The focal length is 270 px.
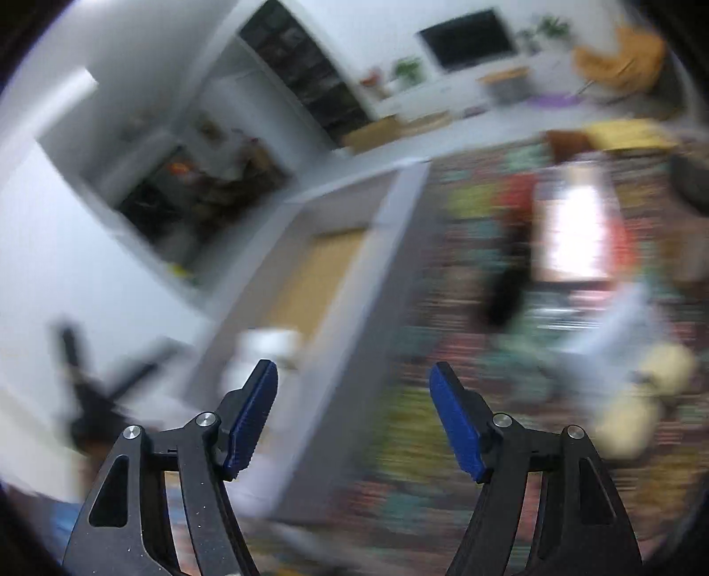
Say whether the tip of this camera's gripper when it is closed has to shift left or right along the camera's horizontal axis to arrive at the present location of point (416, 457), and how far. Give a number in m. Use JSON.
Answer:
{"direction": "right", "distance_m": 0.057}

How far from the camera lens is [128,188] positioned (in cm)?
315.8

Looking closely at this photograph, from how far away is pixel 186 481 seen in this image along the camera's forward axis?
0.047 meters

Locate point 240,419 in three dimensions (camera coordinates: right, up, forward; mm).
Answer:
(-34, -39, 73)

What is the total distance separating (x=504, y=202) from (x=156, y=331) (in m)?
2.090

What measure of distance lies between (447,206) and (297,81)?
127.81 inches

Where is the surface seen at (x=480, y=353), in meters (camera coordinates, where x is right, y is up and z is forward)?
(0.123, -0.057, 0.236)

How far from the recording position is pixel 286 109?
10.862 feet

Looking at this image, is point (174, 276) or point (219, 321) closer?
point (219, 321)

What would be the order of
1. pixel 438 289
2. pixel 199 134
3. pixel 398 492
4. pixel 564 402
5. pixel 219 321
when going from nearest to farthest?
pixel 564 402 → pixel 398 492 → pixel 438 289 → pixel 219 321 → pixel 199 134

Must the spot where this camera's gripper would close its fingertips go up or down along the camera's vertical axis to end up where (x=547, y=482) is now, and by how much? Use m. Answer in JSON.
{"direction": "down", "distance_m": 0.020}

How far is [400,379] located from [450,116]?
8.449ft

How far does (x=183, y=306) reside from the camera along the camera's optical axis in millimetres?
1749

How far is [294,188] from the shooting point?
330.9 centimetres

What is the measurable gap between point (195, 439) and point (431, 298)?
0.291 metres

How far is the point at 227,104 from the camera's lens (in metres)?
3.084

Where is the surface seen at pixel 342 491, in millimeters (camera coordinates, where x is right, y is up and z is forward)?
(-8, -192, 216)

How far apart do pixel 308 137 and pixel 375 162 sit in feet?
6.224

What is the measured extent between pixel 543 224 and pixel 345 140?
2.862 metres

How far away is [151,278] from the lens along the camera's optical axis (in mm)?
1578

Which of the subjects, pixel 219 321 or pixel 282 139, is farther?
pixel 282 139

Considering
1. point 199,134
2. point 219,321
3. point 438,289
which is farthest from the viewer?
point 199,134

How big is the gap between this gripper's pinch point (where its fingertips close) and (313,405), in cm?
9.3

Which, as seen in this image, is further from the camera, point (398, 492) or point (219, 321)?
point (219, 321)

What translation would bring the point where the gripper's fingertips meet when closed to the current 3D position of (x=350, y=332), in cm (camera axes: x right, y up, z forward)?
(-0.1, 0.3, 10.3)

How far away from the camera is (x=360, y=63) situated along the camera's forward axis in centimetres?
212.7

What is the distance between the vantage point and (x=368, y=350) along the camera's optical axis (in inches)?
9.83
